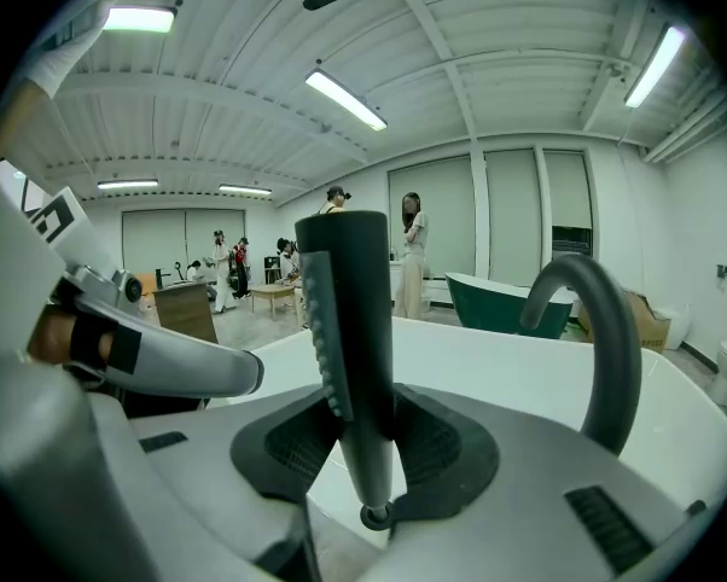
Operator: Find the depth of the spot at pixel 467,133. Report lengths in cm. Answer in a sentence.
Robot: Relative to the camera, the spot at pixel 467,133 sits at a depth of 206.5 cm.
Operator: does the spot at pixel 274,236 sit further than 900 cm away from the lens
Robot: no
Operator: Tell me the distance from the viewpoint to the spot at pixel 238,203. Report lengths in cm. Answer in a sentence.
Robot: From the lens, the spot at pixel 238,203 is about 454.7 cm away.
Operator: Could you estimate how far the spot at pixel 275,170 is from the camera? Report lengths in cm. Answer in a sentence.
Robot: From the lens, the spot at pixel 275,170 is about 346.6 cm away.
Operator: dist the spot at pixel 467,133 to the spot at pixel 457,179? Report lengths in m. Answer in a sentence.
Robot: The actual distance between the spot at pixel 467,133 and the spot at pixel 457,179 is close to 0.775 m.
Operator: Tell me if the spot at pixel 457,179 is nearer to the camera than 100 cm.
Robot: no
